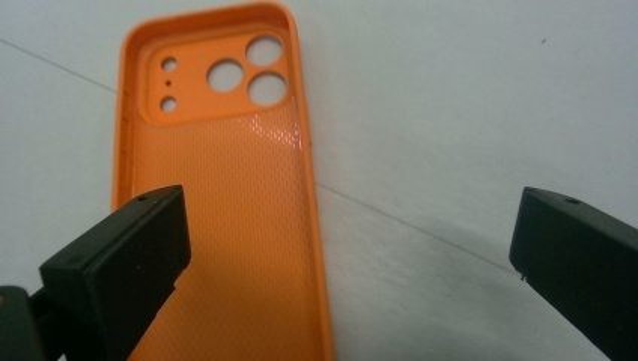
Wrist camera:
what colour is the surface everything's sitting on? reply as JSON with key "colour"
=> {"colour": "white"}
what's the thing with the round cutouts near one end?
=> a phone case
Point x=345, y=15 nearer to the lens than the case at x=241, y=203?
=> no
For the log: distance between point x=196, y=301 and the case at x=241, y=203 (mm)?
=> around 39 mm
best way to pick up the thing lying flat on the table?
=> grip it gently by its side edges
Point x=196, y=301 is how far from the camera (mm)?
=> around 118 mm
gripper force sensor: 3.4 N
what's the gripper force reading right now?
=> 3.4 N
